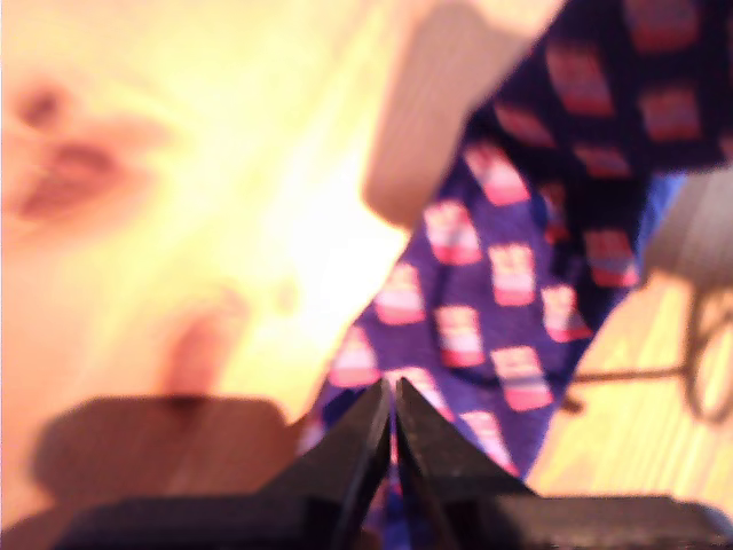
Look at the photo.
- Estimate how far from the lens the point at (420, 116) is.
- 208 mm
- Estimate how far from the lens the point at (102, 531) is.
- 54 mm
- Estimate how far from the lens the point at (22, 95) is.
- 186 mm
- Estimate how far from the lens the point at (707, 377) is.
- 214 mm
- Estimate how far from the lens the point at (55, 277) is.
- 182 mm
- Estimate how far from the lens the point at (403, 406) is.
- 112 mm
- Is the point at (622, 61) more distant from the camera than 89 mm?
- Yes
